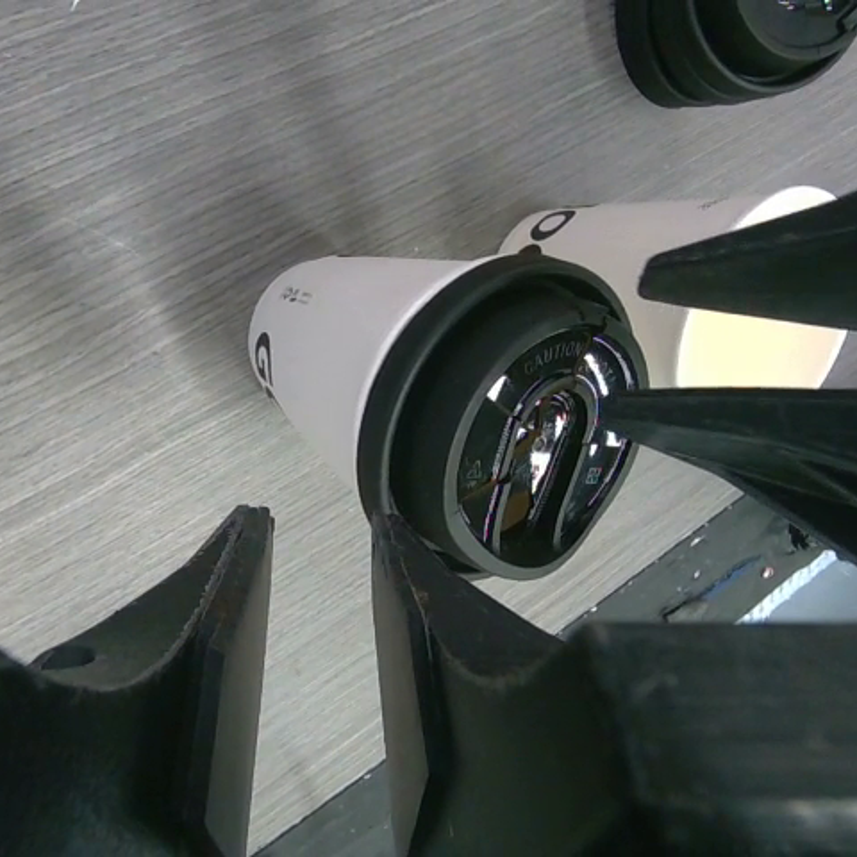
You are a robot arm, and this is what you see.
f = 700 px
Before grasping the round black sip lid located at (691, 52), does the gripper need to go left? No
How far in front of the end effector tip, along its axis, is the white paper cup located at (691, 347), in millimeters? 74 millimeters
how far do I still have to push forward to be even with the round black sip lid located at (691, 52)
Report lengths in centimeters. 20.7 centimeters
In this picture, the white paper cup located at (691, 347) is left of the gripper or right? Right
